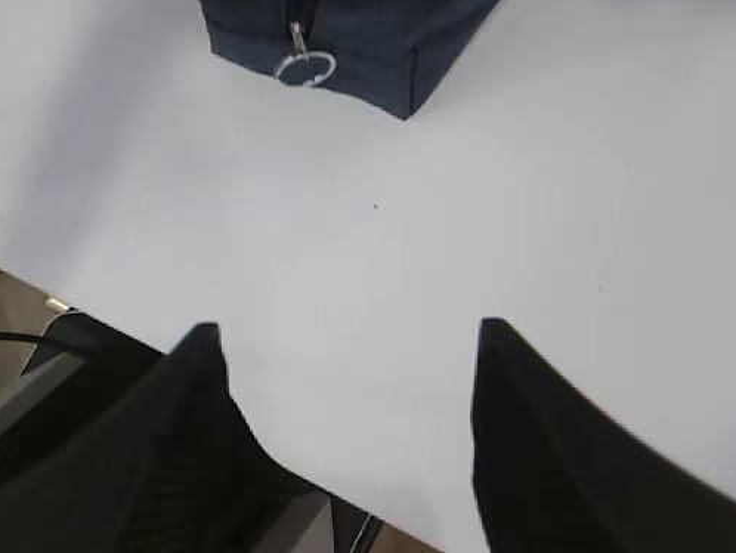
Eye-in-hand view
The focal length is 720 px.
distance camera to point x=603, y=0 (mm):
398
farthest of point x=426, y=311 and point x=649, y=481:
point x=426, y=311
3D distance between point x=340, y=24 and point x=441, y=361 (mm):
195
distance camera to point x=693, y=433 (mm):
389
point x=441, y=361 vs point x=340, y=24 nearer:
point x=340, y=24
